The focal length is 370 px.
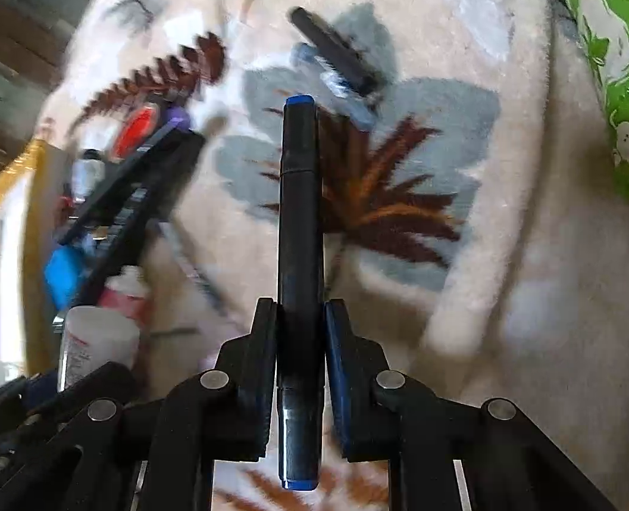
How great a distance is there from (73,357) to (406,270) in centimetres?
13.6

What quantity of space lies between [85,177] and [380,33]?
22.3cm

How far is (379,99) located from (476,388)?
12.0 centimetres

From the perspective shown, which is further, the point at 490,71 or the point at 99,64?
the point at 99,64

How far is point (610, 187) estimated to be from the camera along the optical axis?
0.095 meters

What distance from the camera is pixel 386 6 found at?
15.4cm

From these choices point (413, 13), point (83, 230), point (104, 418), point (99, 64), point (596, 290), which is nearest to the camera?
point (104, 418)

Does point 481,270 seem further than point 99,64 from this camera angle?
No

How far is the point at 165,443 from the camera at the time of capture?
0.192 ft

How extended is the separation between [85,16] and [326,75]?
1.916 ft

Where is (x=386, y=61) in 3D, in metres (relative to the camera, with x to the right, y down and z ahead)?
(0.034, -0.088, 0.149)

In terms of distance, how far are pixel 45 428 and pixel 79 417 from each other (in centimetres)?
7.0

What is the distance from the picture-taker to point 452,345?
0.369 feet

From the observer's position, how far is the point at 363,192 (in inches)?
5.58

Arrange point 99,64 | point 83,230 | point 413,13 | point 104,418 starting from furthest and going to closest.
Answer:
point 99,64, point 83,230, point 413,13, point 104,418

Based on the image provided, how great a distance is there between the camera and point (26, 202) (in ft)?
0.745

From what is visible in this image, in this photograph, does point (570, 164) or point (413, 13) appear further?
point (413, 13)

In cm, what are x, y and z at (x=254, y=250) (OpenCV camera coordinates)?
(-2.6, -0.2, 16.1)

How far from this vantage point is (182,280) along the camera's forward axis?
17.8 cm

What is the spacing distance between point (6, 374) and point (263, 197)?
0.272 meters

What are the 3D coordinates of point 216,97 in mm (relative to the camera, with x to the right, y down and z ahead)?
(-58, -92, 196)

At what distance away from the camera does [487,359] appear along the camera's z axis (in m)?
0.107

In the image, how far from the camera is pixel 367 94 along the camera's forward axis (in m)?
0.147
